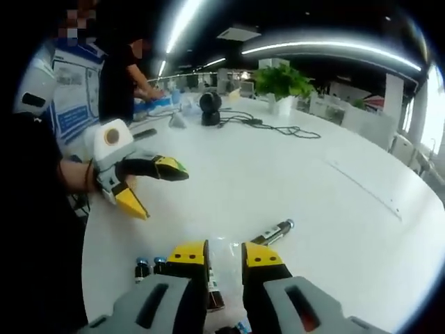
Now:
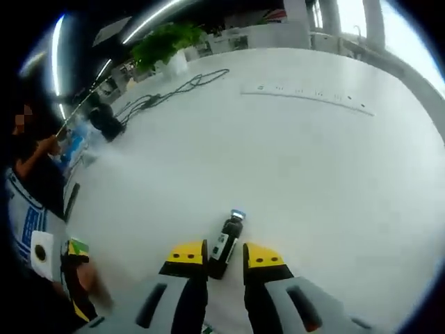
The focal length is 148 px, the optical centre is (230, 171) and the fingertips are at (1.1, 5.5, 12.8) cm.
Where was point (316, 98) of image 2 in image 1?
[371, 192]
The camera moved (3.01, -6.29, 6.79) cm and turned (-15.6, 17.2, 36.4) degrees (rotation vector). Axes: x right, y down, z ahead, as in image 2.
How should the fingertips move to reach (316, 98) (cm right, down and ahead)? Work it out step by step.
Match in image 1: (371, 192)
Lens distortion: too large to triangulate
Depth ≈ 22.0 cm
Right of the camera ≈ 16.2 cm
Down from the camera ≈ -13.8 cm
Offset = (right, down, depth) - fingertips = (16.2, -13.8, 22.0) - (1.1, 5.5, 12.8) = (15.1, -19.3, 9.2) cm
Would closing now pinch that exact spot? no
